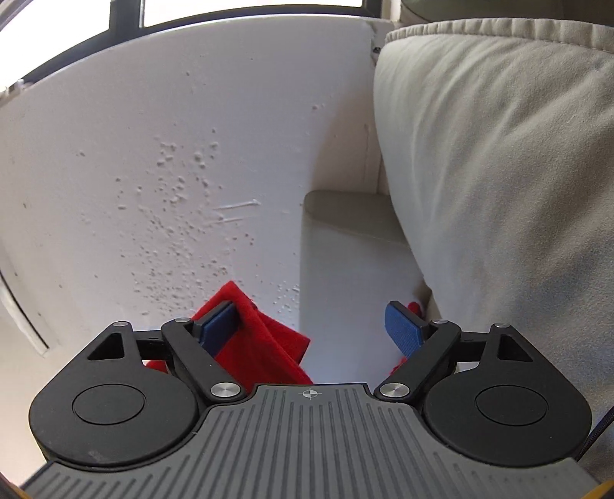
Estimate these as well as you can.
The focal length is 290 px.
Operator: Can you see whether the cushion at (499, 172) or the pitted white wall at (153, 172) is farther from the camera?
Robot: pitted white wall
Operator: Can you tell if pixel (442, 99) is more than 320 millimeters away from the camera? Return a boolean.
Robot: false
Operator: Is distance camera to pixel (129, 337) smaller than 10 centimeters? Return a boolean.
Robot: true
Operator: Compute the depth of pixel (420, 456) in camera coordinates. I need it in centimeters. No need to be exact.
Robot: 4
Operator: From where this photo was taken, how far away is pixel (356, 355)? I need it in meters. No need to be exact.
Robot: 0.61
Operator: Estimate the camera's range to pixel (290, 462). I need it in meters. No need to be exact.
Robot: 0.04
